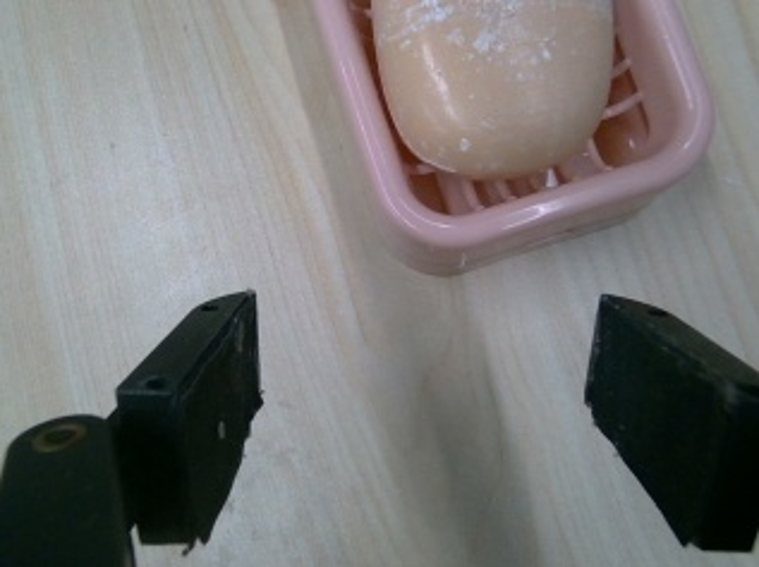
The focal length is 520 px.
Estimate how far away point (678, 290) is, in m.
0.15
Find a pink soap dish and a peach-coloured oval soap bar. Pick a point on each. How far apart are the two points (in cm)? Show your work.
Pink soap dish: at (460, 221), depth ≈ 12.3 cm
Peach-coloured oval soap bar: at (494, 65), depth ≈ 11.5 cm
Gap across the image ≈ 3.4 cm
Depth gap = 12.3 - 11.5 = 0.8 cm
Distance = sqrt(gap across the image^2 + depth gap^2) = sqrt(3.4^2 + 0.8^2) = 3.5 cm
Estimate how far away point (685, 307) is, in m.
0.15
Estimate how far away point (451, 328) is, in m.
0.15
